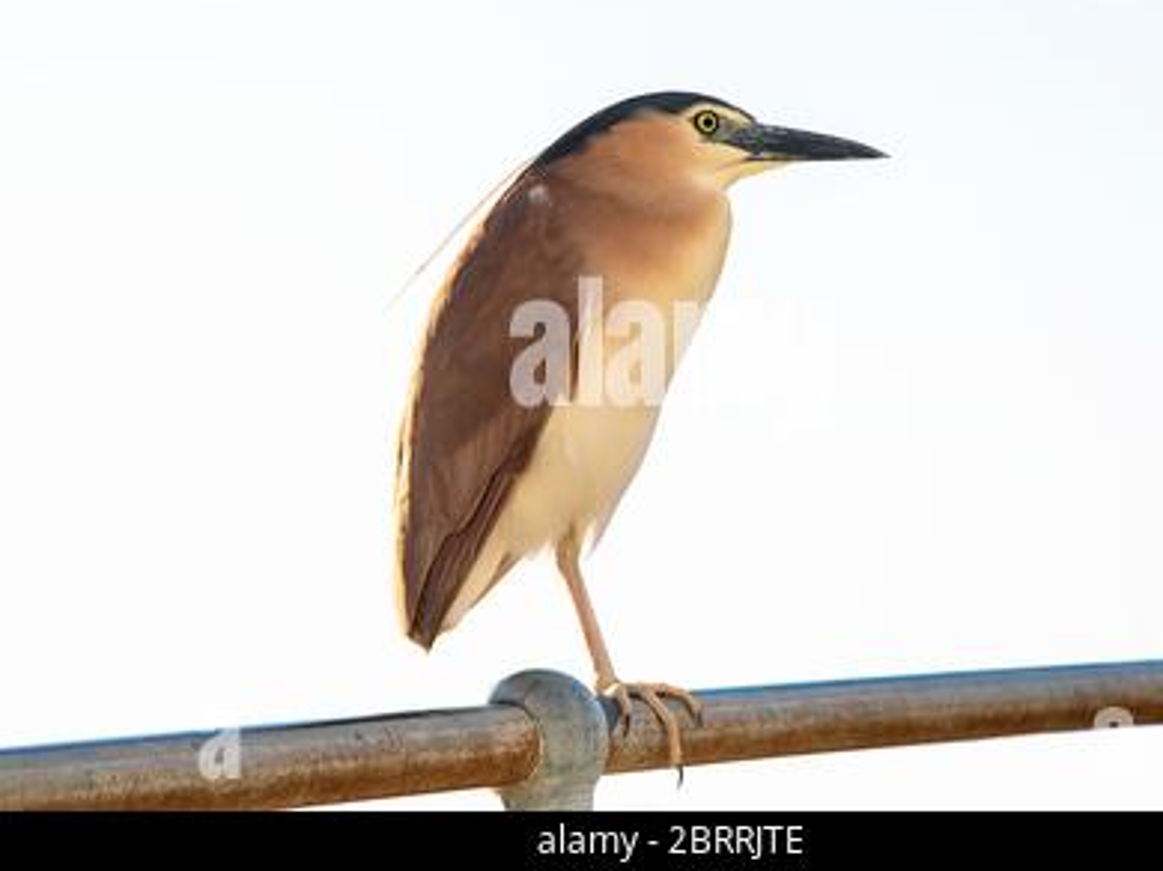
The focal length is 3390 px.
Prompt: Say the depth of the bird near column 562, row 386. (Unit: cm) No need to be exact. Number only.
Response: 202

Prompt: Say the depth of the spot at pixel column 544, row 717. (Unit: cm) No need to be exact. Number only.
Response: 136

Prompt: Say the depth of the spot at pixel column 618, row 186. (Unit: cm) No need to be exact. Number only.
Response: 210

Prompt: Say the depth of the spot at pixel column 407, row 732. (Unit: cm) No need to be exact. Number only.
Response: 131

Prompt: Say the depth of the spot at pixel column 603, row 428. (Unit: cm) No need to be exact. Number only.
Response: 203

